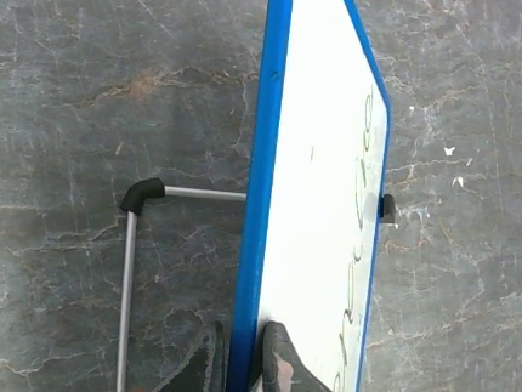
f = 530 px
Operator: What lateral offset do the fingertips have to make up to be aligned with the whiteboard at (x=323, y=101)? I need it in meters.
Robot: Roughly 0.027 m to the right for the whiteboard at (x=323, y=101).
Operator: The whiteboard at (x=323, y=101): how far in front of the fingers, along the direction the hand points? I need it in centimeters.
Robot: About 7.8 cm, forward only.
